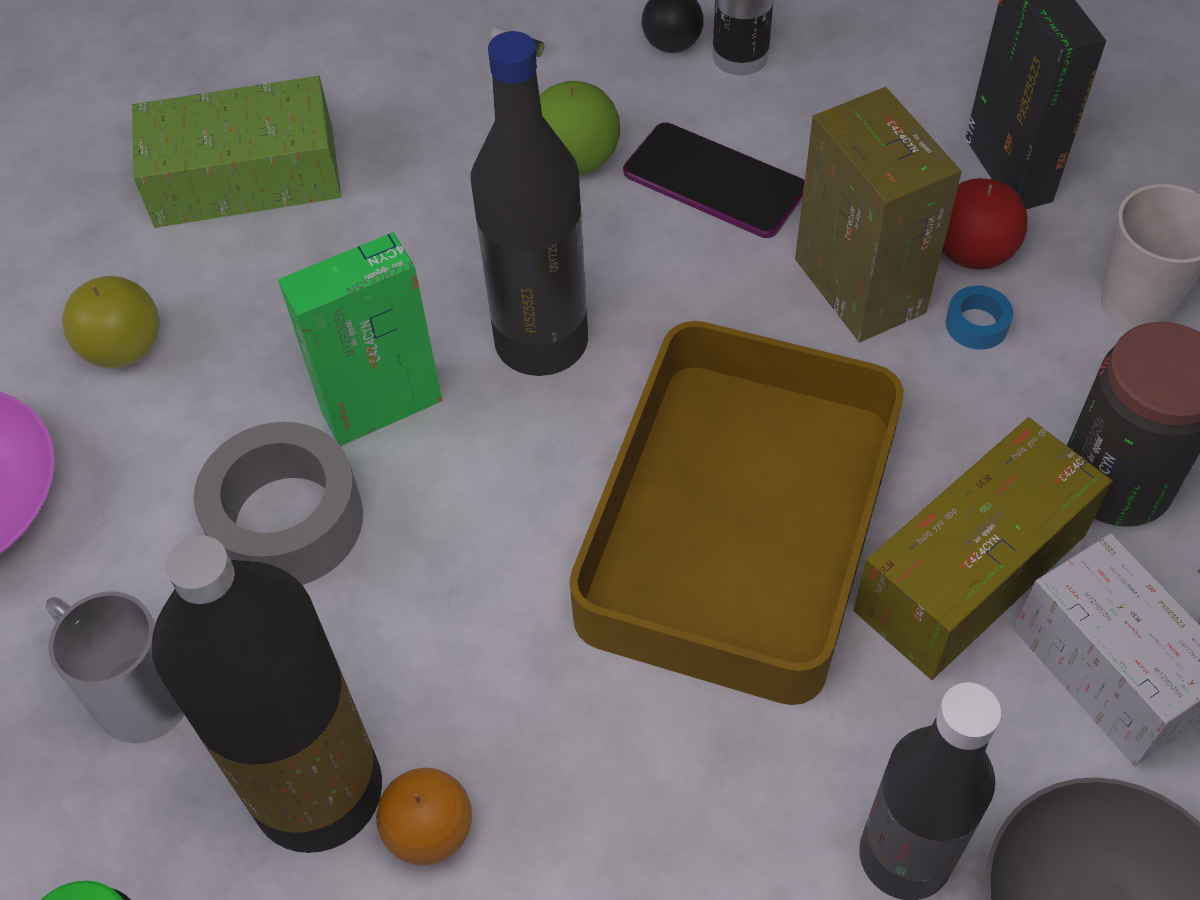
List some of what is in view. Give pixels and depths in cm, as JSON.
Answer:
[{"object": "phone", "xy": [715, 179], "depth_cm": 126.4}, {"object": "bottle", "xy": [529, 222], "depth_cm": 101.6}]

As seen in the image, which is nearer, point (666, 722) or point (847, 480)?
point (666, 722)

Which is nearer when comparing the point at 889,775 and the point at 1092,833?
the point at 889,775

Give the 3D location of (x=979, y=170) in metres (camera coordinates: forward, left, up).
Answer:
(1.272, -0.328, 0.241)

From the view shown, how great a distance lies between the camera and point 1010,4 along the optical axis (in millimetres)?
1150

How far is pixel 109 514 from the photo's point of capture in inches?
43.54

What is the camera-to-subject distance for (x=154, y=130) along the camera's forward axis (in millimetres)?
1241

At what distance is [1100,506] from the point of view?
3.471ft

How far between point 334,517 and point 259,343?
0.716 feet

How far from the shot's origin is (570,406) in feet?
3.766

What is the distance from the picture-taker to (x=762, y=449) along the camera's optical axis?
43.98 inches

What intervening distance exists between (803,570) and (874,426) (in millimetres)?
139

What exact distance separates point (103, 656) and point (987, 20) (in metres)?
0.960

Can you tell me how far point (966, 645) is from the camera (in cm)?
101.9

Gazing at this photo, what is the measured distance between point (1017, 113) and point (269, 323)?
0.630 m

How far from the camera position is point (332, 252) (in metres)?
1.242

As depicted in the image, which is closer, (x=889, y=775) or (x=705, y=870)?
(x=889, y=775)

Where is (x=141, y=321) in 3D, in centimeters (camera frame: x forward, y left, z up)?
(114.4, 35.6, 10.0)
